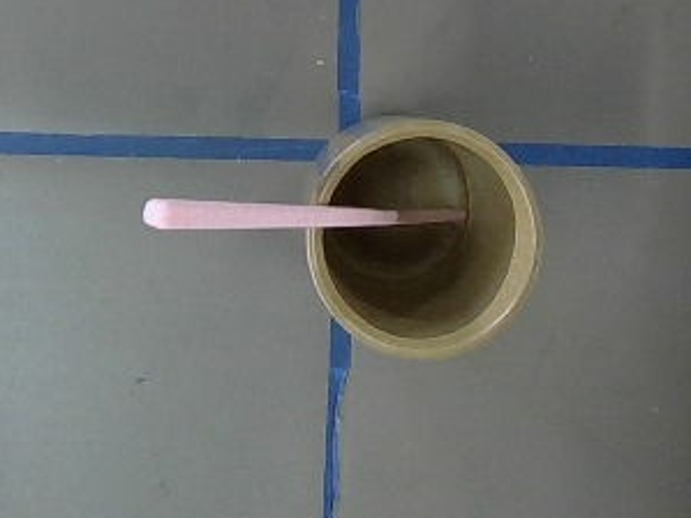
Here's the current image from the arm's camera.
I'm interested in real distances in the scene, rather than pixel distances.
[INFO] Euclidean distance the spot at pixel (x=410, y=285) to the spot at pixel (x=135, y=250): 12.8 cm.
[INFO] distance from the spot at pixel (x=525, y=512) to the spot at pixel (x=181, y=417): 17.1 cm.
[INFO] direct distance the spot at pixel (x=611, y=151)–the spot at pixel (x=213, y=213): 25.1 cm.
[INFO] deeper object, the spot at pixel (x=410, y=285) vs the spot at pixel (x=213, y=213): The spot at pixel (x=410, y=285).
